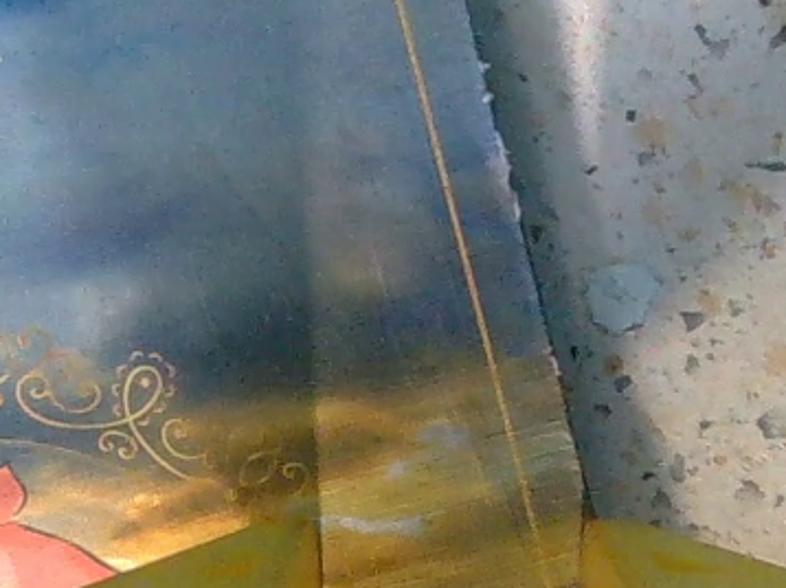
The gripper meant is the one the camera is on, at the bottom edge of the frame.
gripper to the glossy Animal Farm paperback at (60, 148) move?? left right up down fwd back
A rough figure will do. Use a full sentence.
I'd say 4 cm to the left, 4 cm up and 1 cm forward.

